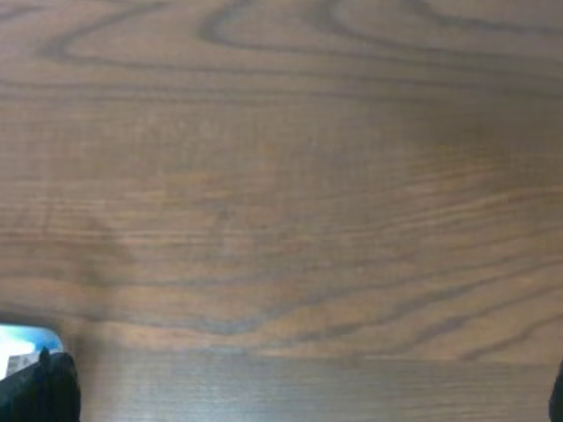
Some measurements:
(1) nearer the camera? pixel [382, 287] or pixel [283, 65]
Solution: Pixel [382, 287].
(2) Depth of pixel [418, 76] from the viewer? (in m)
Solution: It's 0.367 m away.
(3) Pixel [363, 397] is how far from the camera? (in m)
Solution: Its depth is about 0.317 m.
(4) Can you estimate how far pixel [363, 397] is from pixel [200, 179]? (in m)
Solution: Approximately 0.197 m.
